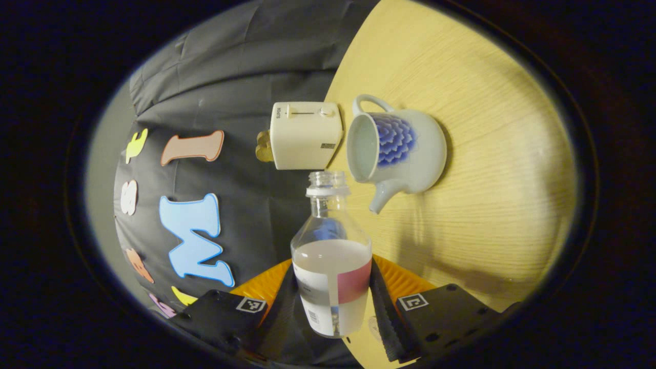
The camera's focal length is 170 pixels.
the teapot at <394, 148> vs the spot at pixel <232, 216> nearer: the teapot at <394, 148>
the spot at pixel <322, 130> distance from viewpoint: 32.1 cm
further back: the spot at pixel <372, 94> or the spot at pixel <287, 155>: the spot at pixel <287, 155>
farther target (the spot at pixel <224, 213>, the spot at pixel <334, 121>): the spot at pixel <224, 213>
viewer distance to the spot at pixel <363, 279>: 9.9 cm
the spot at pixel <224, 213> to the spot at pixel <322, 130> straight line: 42.4 cm
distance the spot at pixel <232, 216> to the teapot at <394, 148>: 52.6 cm
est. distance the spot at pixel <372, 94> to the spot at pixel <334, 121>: 12.8 cm
